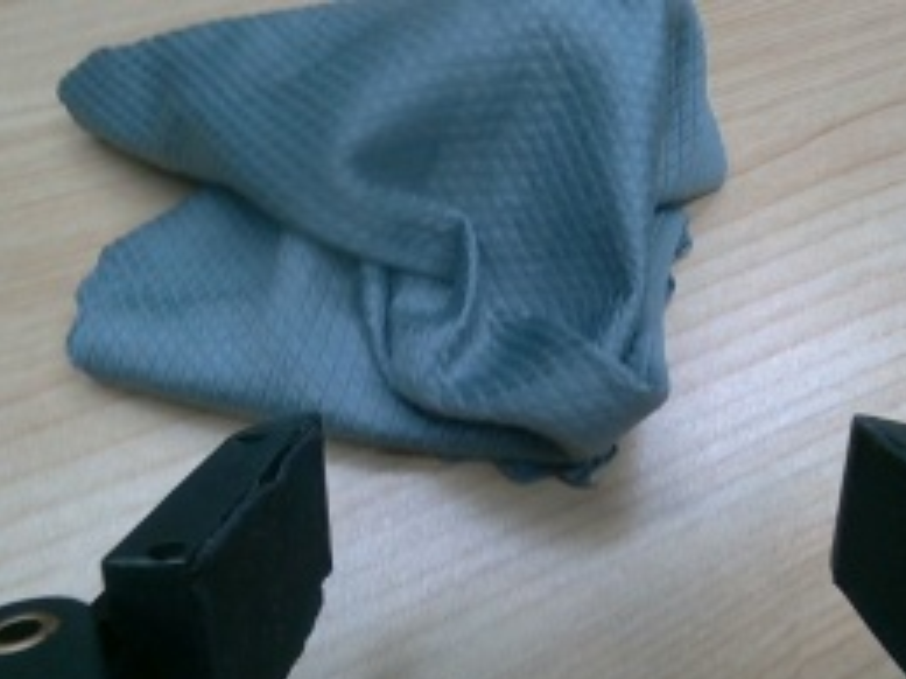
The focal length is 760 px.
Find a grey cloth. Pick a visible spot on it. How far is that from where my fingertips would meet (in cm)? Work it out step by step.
Where the fingertips would meet: pixel (576, 471), depth: about 11.4 cm
Grey cloth: pixel (453, 152), depth: about 13.8 cm
Ahead = object depth - fingertip depth = 13.8 - 11.4 = 2.4 cm
Right of the fingertips: about -2.0 cm
Down from the fingertips: about -5.6 cm
Straight-line distance = sqrt(ahead^2 + right^2 + down^2) = sqrt(2.4^2 + (-2.0)^2 + (-5.6)^2) = 6.4 cm
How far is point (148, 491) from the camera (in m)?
0.13
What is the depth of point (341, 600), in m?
0.12
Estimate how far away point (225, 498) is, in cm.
7.5
